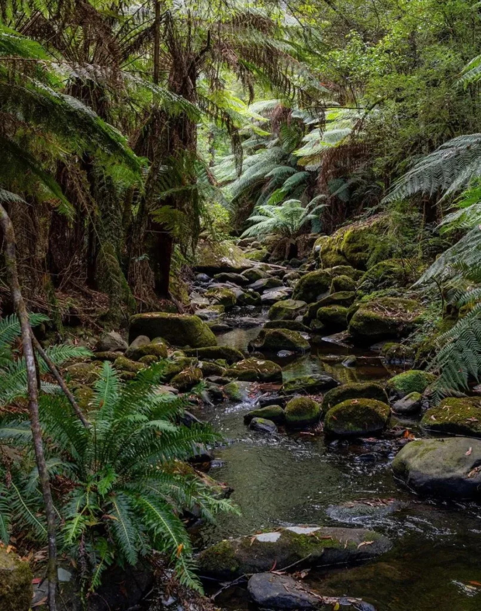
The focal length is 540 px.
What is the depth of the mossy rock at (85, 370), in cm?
469.1
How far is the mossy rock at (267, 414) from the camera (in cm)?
478.1
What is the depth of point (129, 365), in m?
5.254
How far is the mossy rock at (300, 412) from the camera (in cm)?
469.9
